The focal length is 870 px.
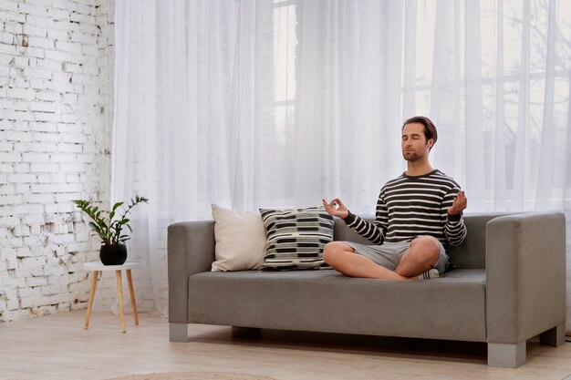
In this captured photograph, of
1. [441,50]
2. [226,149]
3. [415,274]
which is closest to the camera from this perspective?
[415,274]

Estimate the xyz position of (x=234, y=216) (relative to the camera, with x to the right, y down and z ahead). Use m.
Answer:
(-0.28, 0.14, 4.77)

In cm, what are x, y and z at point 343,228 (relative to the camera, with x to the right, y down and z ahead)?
(32, 21, 476)

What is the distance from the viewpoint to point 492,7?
452cm

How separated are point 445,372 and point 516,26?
73.2 inches

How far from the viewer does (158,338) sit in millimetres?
4707

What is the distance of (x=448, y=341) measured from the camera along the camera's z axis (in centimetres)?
443

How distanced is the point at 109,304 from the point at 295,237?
1.97 metres

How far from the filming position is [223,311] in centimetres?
439

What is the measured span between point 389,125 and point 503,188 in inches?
30.0

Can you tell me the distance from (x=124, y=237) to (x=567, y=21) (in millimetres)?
3150

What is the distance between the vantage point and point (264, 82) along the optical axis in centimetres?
541

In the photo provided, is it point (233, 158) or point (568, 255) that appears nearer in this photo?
point (568, 255)

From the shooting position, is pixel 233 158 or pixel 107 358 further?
pixel 233 158

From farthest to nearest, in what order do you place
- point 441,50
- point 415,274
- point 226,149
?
point 226,149 > point 441,50 > point 415,274

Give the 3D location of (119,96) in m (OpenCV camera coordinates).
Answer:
(-1.12, -0.63, 5.90)

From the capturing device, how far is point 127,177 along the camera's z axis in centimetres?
588

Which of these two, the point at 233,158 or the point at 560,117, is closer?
the point at 560,117

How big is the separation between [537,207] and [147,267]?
106 inches

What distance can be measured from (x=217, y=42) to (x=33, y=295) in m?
2.04

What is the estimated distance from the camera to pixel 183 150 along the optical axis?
563 centimetres

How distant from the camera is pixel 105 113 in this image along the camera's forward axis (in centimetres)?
617

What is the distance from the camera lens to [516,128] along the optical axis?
445 cm
